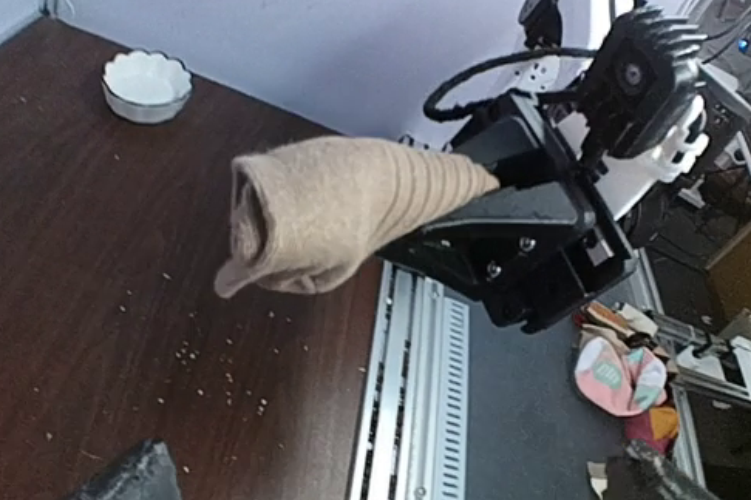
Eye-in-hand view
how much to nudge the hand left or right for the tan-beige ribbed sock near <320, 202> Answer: left 0.8 inches
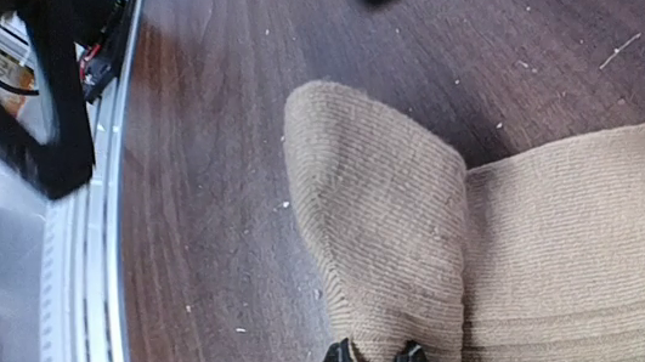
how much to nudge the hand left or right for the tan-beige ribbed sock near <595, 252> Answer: right 2.0 inches
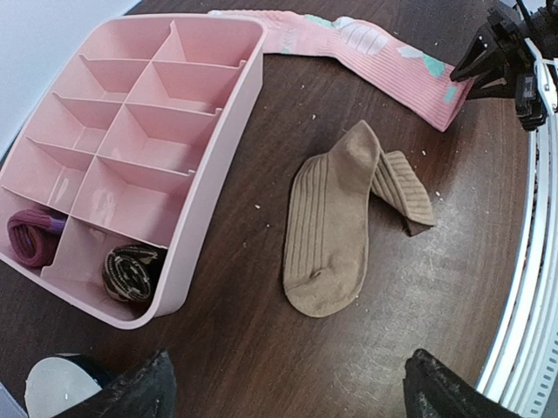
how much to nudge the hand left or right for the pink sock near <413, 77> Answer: right 6.1 inches
